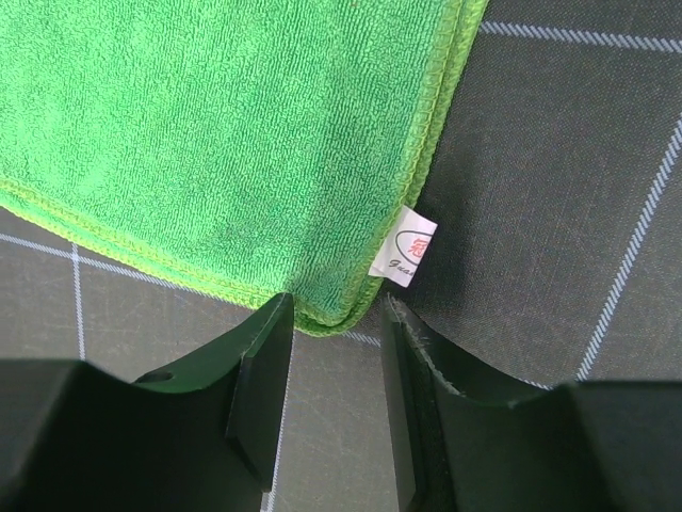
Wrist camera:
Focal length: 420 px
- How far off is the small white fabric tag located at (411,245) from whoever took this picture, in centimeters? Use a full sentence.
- Looking through the camera, the small white fabric tag located at (411,245) is about 14.0 cm away.
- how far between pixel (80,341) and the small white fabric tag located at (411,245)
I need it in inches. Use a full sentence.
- The distance of pixel (80,341) from the small white fabric tag located at (411,245) is about 6.8 in.
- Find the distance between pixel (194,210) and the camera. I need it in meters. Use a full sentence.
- Looking through the camera, pixel (194,210) is about 0.156 m away.
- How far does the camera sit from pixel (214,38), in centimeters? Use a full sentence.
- Pixel (214,38) lies at roughly 13.7 cm from the camera.
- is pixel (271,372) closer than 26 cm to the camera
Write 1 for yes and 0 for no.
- 1
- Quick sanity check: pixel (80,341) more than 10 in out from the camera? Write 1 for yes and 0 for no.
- 0
